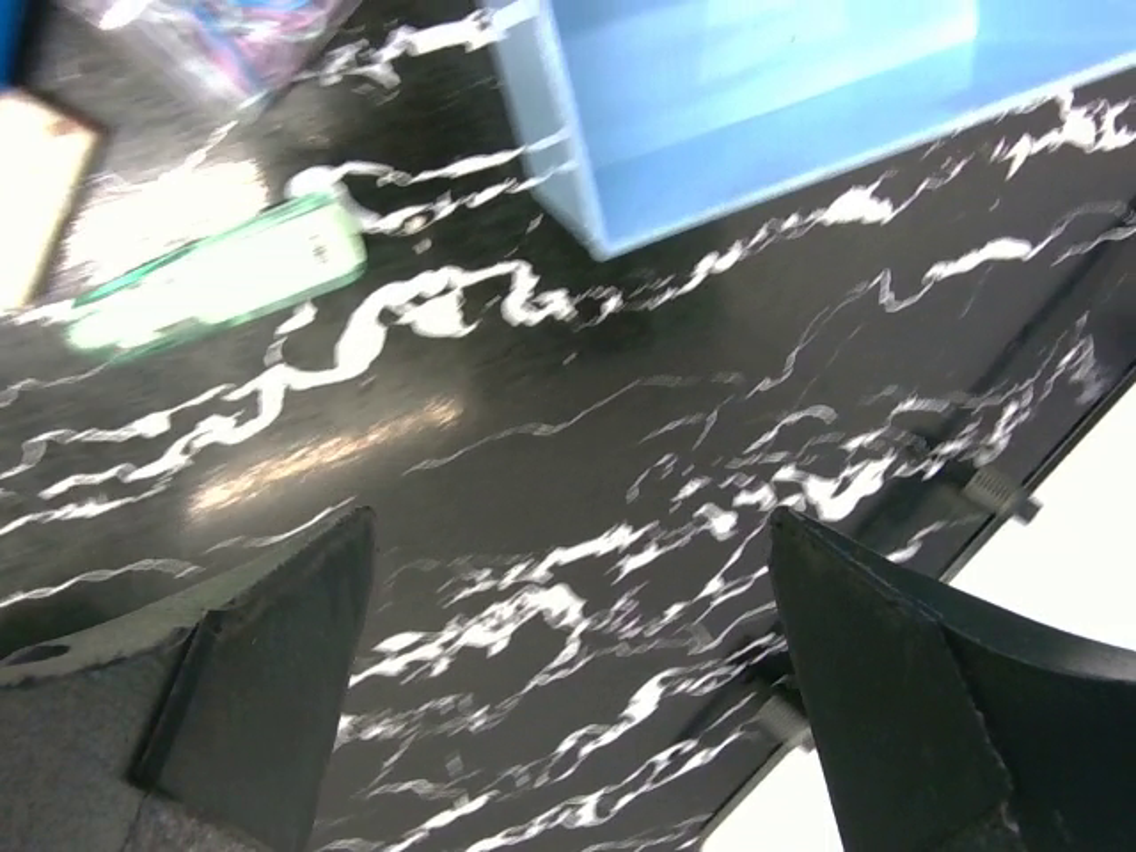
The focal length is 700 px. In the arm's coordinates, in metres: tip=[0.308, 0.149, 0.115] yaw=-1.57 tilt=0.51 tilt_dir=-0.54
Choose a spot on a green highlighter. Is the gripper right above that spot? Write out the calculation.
Green highlighter: pixel (302, 249)
Spot straight below the gripper: (483, 365)
Offset right in the image ≈ -0.052 m
Offset up in the image ≈ 0.045 m
Image right, in the arm's axes = (cos(yaw), sin(yaw)) = (cos(-1.57), sin(-1.57)) = (0.001, -1.000)
Image up, in the arm's axes = (-sin(yaw), cos(yaw)) = (1.000, 0.001)
Move = offset right * image right + offset up * image up = -0.052 * (0.001, -1.000) + 0.045 * (1.000, 0.001) = (0.045, 0.052) m
Target = tip + move = (0.308, 0.149) + (0.045, 0.052) = (0.353, 0.201) m
Distance to move = sqrt(0.045^2 + 0.052^2) = 0.069 m
Lined up (within 0.02 m)? 0.069 >= 0.02, so no
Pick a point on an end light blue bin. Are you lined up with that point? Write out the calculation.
End light blue bin: pixel (668, 114)
Spot straight below the gripper: (483, 365)
Offset right in the image ≈ 0.063 m
Offset up in the image ≈ 0.080 m
Image right, in the arm's axes = (cos(yaw), sin(yaw)) = (cos(-1.57), sin(-1.57)) = (0.001, -1.000)
Image up, in the arm's axes = (-sin(yaw), cos(yaw)) = (1.000, 0.001)
Move = offset right * image right + offset up * image up = 0.063 * (0.001, -1.000) + 0.080 * (1.000, 0.001) = (0.080, -0.063) m
Target = tip + move = (0.308, 0.149) + (0.080, -0.063) = (0.388, 0.086) m
Distance to move = sqrt(0.080^2 + (-0.063)^2) = 0.102 m
Lined up (within 0.02 m)? 0.102 >= 0.02, so no
